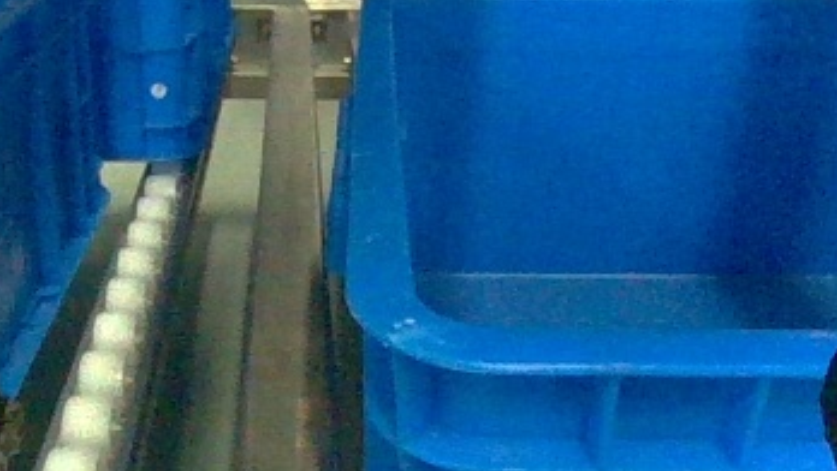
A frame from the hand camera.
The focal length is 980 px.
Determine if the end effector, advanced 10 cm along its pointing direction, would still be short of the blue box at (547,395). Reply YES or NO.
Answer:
NO
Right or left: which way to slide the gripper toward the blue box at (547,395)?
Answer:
right
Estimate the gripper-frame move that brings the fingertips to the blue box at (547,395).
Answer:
3.4 cm to the right, 6.6 cm down, 6.9 cm forward
